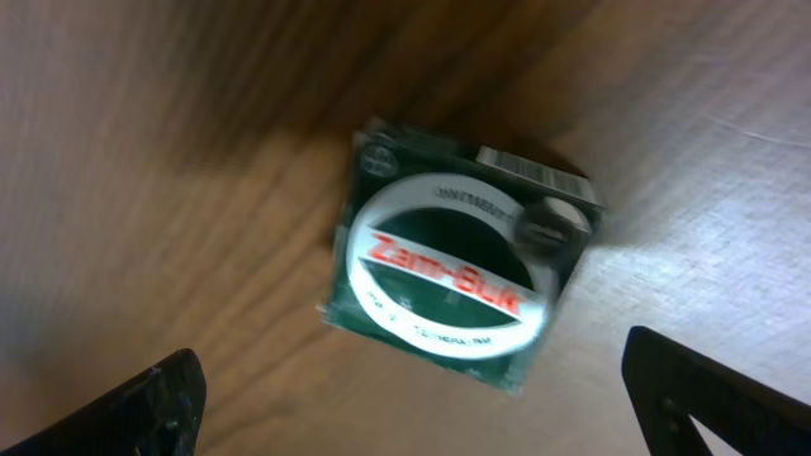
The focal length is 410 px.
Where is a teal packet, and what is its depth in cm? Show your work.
Position in the image: (469, 223)
Edges: (342, 216), (561, 289)
Apparent span = sqrt((561 - 342)**2 + (289 - 216)**2) = 231 px
Physical span ~ 6.1 cm
Depth = focal length * physical span / apparent span = 410 * 6.1 / 231 = 10.8 cm
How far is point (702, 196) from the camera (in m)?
0.108
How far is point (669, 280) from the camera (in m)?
0.119
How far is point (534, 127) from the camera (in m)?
0.114
